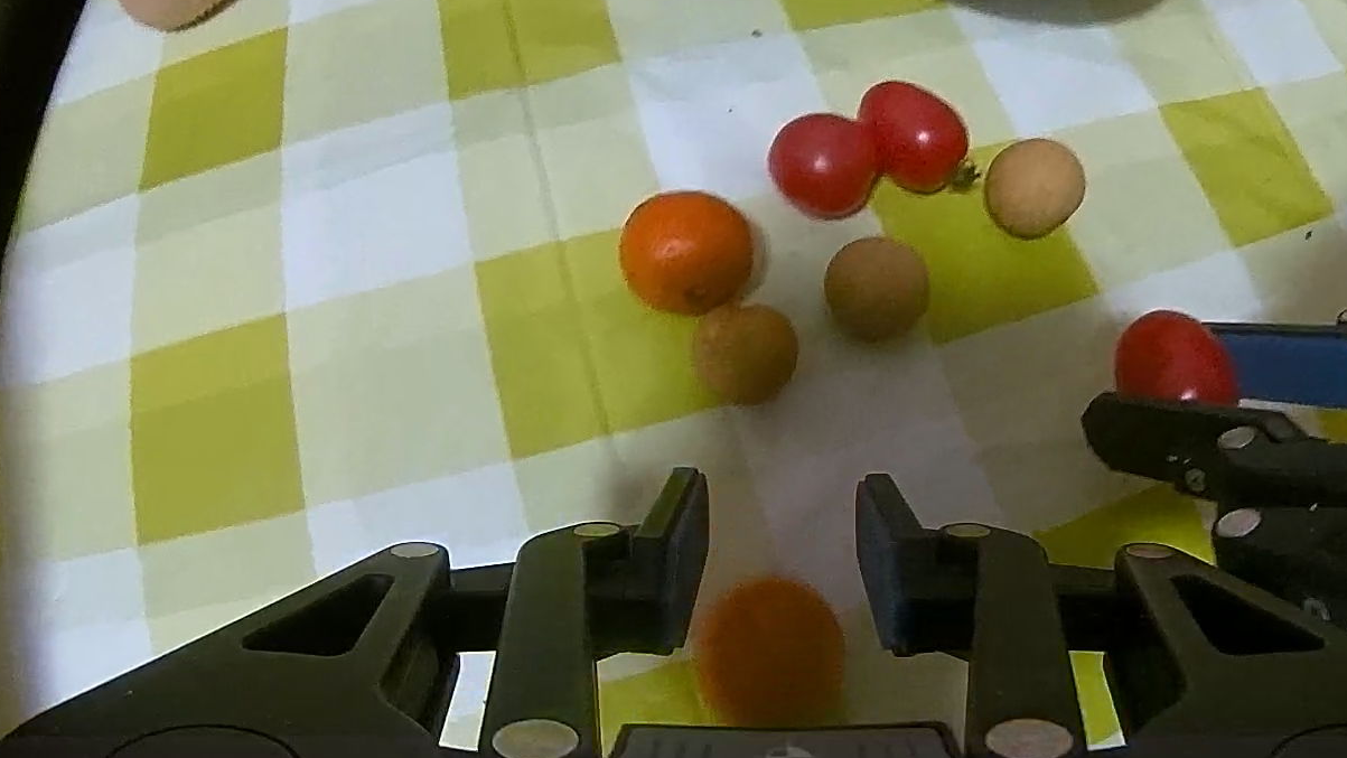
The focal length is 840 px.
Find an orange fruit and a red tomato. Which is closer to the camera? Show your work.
Orange fruit: at (686, 244), depth ≈ 19.4 cm
Red tomato: at (823, 158), depth ≈ 21.7 cm
Comparison: 19.4 < 21.7
Answer: orange fruit
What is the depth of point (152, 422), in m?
0.180
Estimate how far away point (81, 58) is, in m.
0.227
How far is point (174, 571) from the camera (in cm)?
16.5
